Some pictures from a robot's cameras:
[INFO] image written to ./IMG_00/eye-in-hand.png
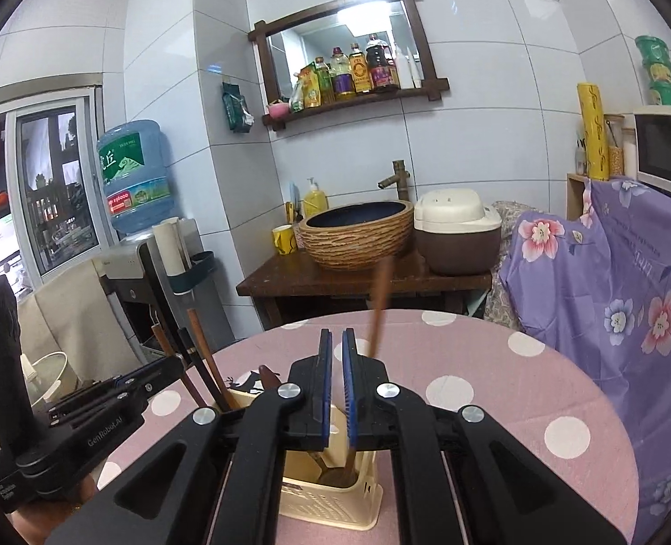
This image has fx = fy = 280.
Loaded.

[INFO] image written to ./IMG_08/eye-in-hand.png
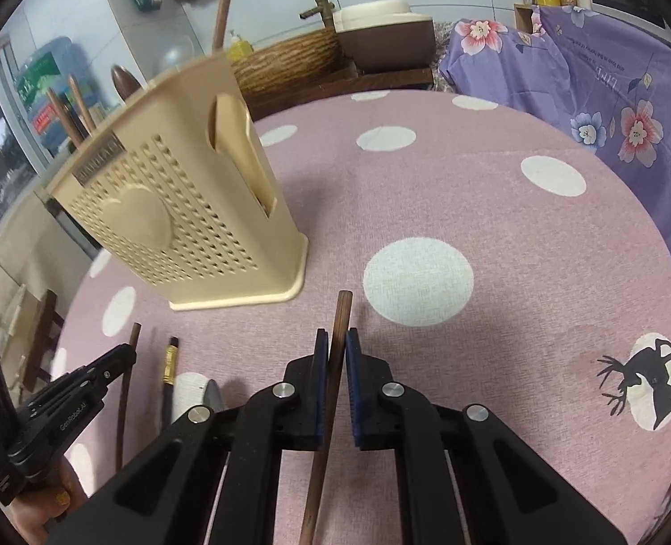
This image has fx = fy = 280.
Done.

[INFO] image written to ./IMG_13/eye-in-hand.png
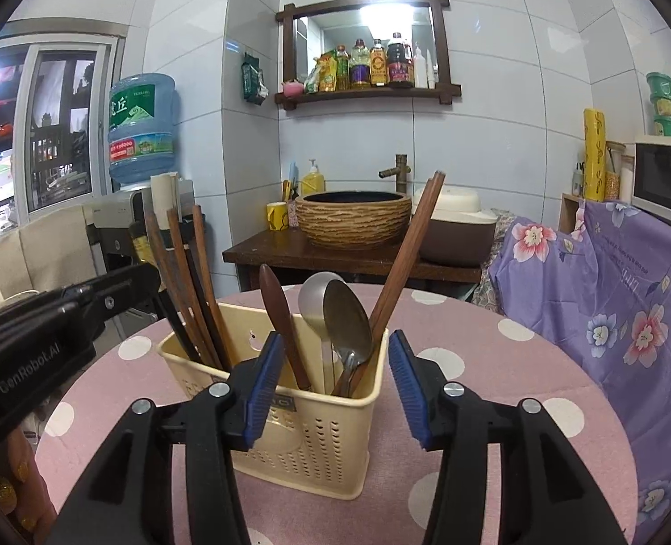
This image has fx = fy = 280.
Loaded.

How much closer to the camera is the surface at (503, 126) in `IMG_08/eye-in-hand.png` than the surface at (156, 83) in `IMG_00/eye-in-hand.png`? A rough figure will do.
18 inches
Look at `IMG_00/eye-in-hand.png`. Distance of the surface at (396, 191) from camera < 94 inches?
yes
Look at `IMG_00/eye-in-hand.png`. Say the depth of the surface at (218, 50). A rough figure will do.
29 inches
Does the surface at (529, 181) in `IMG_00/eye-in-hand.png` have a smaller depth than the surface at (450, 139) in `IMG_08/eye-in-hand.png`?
no
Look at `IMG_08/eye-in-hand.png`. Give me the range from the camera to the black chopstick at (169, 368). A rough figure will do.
7 inches
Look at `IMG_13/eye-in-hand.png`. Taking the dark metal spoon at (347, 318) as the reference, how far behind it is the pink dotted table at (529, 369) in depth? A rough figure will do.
6 inches
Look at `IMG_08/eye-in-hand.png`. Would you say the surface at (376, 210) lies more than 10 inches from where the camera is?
no
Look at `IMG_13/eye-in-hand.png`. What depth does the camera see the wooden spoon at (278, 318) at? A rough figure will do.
7 inches
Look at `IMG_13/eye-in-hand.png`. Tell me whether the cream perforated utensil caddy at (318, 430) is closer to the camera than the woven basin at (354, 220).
yes
